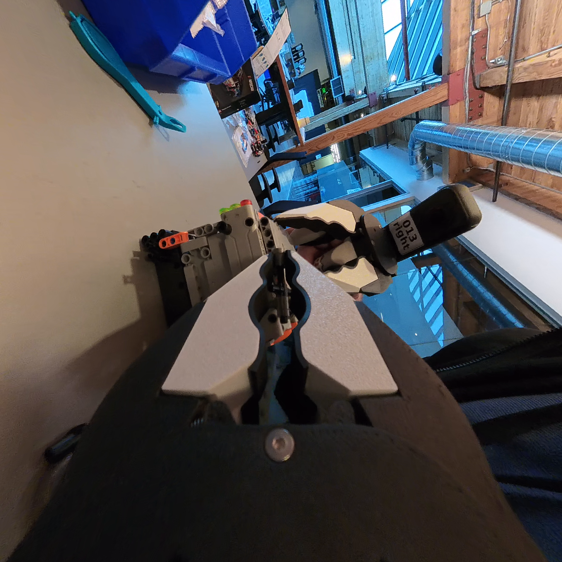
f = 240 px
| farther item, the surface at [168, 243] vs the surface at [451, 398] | the surface at [168, 243] |
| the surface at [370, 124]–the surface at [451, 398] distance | 4116 millimeters |
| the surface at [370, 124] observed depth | 3306 millimeters |
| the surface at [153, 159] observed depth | 223 millimeters |
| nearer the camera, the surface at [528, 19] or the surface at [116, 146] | the surface at [116, 146] |
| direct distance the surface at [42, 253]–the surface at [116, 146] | 111 millimeters |
